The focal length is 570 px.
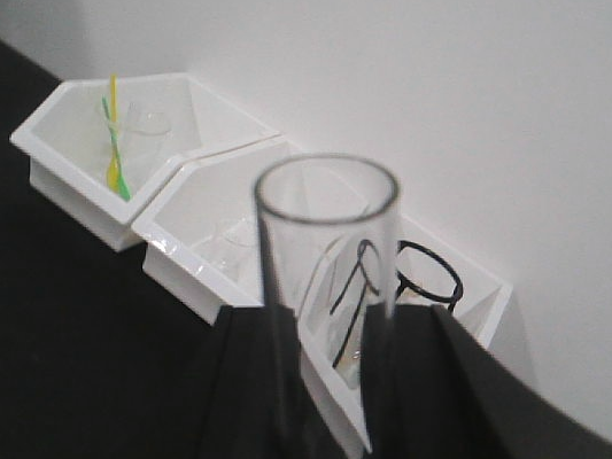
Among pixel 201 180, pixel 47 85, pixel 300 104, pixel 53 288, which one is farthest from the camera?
pixel 47 85

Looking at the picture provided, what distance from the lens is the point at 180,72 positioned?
2.407 feet

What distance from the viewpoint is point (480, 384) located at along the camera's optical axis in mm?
83

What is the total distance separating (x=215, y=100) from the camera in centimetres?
70.7

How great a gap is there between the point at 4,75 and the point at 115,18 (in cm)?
16.8

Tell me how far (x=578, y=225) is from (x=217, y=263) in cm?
36.8

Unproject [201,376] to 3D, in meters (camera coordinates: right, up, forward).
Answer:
(-0.016, -0.023, 0.093)

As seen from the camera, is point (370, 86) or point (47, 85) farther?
point (47, 85)

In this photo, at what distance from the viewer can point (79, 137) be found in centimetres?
60.1

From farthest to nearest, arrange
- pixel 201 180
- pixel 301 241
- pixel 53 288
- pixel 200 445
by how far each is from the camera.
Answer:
pixel 201 180 > pixel 53 288 > pixel 301 241 > pixel 200 445

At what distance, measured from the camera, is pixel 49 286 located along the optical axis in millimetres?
505

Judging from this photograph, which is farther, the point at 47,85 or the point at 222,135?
the point at 47,85

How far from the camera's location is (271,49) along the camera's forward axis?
26.16 inches

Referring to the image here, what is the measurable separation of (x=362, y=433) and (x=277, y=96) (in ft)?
1.334

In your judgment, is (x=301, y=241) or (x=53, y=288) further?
(x=53, y=288)

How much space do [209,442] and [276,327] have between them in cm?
3.2

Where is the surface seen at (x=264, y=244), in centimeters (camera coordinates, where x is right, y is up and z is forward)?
(-0.8, -0.3, 11.6)

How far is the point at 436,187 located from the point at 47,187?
404mm

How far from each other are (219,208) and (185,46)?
242 millimetres

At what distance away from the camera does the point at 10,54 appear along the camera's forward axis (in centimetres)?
83.7

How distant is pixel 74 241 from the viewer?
56.1 centimetres

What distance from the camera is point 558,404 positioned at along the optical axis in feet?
2.066

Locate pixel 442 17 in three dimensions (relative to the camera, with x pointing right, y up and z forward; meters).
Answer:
(0.138, 0.215, 0.563)
